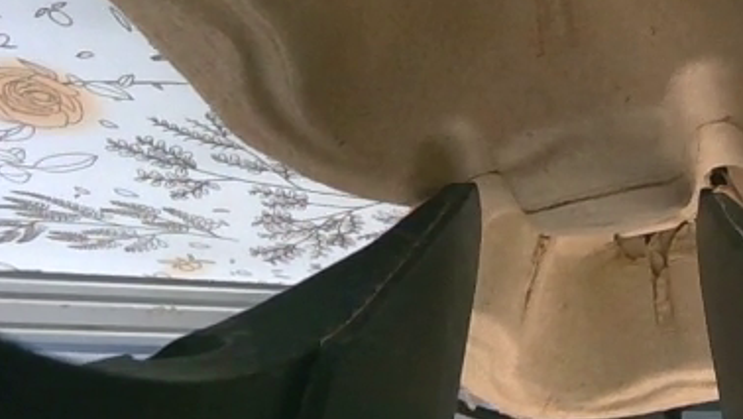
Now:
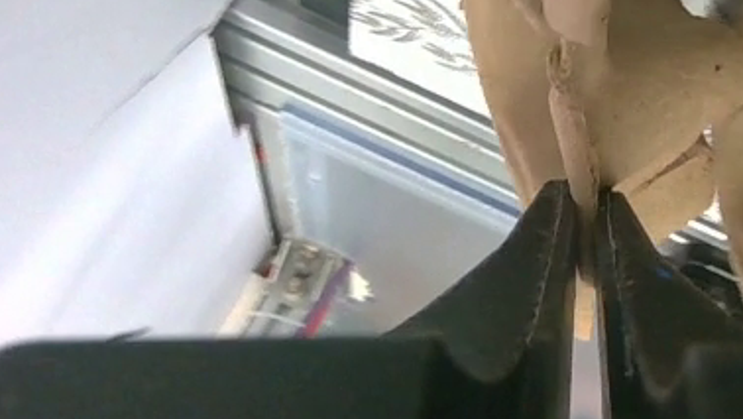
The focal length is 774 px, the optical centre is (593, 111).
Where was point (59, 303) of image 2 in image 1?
out of view
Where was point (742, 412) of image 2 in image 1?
on the gripper
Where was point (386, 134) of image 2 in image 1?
[81, 330]
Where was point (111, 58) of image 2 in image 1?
out of view
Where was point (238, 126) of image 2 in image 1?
out of view
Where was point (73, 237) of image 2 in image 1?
out of view
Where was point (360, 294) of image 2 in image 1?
out of view
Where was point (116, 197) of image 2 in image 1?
out of view
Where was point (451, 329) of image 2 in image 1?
on the gripper
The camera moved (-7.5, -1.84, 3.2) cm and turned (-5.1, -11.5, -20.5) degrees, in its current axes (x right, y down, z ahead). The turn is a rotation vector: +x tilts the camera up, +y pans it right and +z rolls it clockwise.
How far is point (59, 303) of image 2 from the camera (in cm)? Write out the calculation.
In image 1: out of view, so can't triangulate
Estimated depth ~ 28.4 cm
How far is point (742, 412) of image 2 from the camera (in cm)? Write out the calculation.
In image 1: it moves with the camera, so can't triangulate
Estimated depth ~ 3.8 cm
